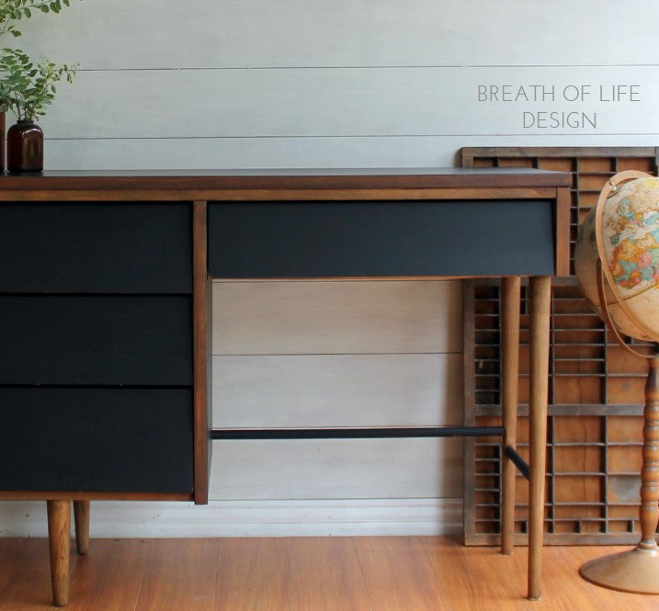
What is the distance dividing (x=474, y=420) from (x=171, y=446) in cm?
86

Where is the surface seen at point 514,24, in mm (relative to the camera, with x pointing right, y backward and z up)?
(462, -2570, 704)

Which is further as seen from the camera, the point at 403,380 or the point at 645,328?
the point at 403,380

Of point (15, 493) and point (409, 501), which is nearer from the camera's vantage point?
point (15, 493)

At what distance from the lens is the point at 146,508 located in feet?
8.63

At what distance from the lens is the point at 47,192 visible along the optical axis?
2.03m

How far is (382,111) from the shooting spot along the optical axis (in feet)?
8.45

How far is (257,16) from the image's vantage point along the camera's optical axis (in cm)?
253

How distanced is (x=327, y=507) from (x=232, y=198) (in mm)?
988

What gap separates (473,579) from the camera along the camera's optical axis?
7.86 ft

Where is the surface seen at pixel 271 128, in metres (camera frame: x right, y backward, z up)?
(-0.15, -2.56, 0.45)

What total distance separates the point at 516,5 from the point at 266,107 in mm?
674

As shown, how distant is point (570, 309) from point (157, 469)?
1.15 m

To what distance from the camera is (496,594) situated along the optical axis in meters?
2.31

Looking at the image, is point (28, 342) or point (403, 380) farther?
point (403, 380)

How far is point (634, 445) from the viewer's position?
2647 millimetres

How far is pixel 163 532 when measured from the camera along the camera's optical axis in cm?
264

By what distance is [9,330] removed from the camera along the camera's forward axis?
2068 millimetres

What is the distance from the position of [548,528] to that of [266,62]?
1374 millimetres

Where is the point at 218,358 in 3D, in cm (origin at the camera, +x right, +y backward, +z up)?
(-28, -261, -14)

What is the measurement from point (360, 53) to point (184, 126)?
1.57 ft
